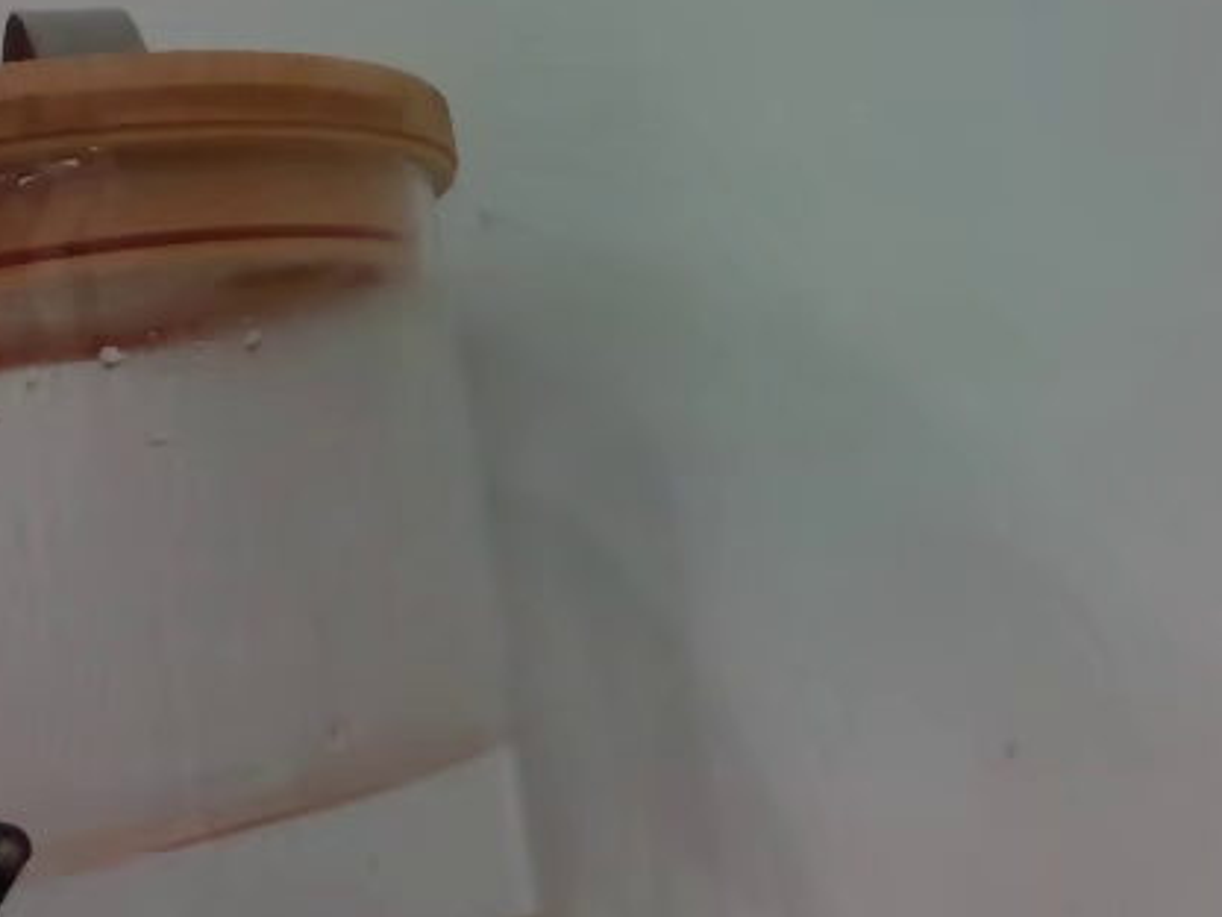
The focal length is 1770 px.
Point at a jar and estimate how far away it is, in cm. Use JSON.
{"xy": [118, 551], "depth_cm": 30.8}
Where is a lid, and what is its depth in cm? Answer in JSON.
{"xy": [74, 204], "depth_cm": 30.0}
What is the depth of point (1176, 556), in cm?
39.9
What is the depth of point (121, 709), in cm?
30.3
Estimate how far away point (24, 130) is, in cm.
28.9
